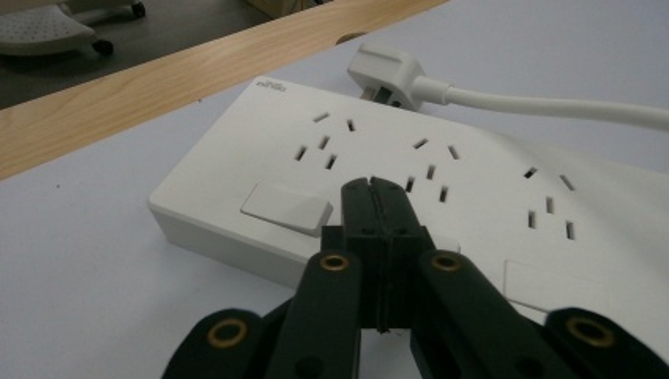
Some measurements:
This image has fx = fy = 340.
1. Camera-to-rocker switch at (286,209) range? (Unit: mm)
115 millimeters
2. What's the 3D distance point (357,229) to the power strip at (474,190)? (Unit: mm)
66 millimeters
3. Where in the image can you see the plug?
(384,73)
